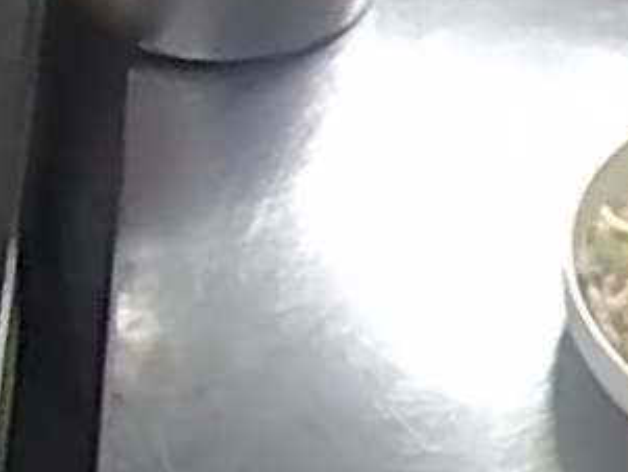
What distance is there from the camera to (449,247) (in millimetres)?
1061

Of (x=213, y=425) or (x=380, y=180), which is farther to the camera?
(x=380, y=180)

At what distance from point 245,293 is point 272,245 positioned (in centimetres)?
4.0

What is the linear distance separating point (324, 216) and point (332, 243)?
2.6 centimetres

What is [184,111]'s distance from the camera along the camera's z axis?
34.06 inches

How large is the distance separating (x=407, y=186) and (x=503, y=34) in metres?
0.16

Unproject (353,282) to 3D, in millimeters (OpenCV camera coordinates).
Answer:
(27, 32, 1102)

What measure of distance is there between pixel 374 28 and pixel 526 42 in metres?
0.09

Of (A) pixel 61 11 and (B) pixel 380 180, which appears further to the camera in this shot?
(B) pixel 380 180

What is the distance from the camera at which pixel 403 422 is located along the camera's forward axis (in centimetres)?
68.4

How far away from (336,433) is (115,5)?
1.046ft

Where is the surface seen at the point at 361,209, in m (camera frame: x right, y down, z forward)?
(0.031, -0.017, 1.053)

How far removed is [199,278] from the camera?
0.76 m

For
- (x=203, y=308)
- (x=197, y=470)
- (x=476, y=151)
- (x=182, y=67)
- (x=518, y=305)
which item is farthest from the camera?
(x=518, y=305)

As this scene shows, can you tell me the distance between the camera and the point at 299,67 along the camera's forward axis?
2.823ft

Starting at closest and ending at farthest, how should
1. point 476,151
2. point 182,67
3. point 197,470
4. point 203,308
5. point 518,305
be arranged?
point 197,470, point 203,308, point 182,67, point 476,151, point 518,305

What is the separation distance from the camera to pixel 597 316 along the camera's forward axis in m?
0.69

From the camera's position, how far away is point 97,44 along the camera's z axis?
2.983ft

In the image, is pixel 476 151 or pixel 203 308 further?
pixel 476 151

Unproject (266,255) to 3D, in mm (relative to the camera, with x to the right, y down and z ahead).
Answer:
(-23, 9, 765)

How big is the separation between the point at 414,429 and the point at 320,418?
0.132 feet

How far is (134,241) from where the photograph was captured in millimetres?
798

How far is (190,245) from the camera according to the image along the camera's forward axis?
788mm
